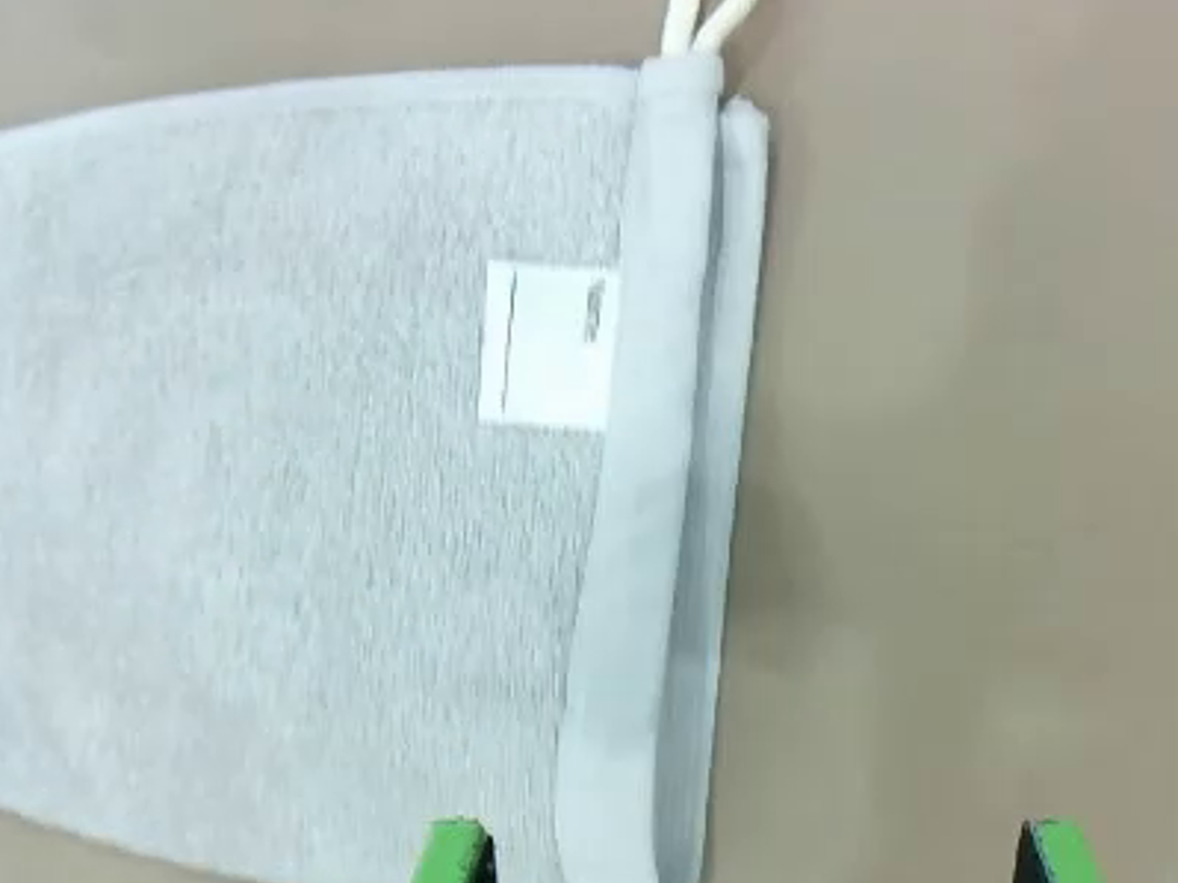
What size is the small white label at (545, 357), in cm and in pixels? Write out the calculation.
True size ~ 3.2 cm
Edges: (540, 425), (554, 266)
Apparent size = sqrt((554 - 540)**2 + (425 - 266)**2) = 160 px
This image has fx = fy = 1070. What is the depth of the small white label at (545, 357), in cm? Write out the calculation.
Distance from the camera = focal length * true size / apparent size = 1070 * 3.2 / 160 = 21.4 cm
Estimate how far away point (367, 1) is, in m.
0.206
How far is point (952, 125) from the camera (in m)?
0.193
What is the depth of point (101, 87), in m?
0.218
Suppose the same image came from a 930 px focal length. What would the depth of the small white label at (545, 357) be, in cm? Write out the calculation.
Distance from the camera = focal length * true size / apparent size = 930 * 3.2 / 160 = 18.6 cm
